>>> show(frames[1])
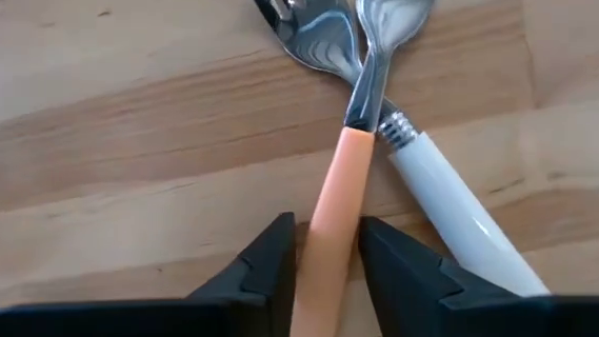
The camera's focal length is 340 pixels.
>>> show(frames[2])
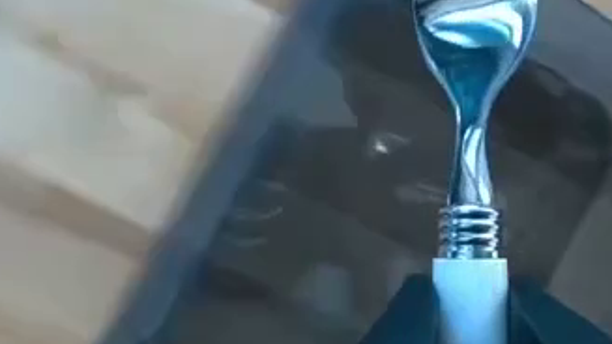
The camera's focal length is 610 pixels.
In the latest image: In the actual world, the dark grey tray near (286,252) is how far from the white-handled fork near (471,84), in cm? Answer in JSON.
{"estimate_cm": 13.8}
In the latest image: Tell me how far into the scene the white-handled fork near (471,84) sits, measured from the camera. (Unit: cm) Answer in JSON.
{"estimate_cm": 10.5}
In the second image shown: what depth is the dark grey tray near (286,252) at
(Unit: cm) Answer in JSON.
{"estimate_cm": 23.0}
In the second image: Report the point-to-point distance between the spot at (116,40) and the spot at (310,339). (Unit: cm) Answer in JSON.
{"estimate_cm": 12.7}
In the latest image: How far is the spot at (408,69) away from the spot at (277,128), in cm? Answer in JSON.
{"estimate_cm": 5.3}
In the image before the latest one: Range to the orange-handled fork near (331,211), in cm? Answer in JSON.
{"estimate_cm": 10.4}
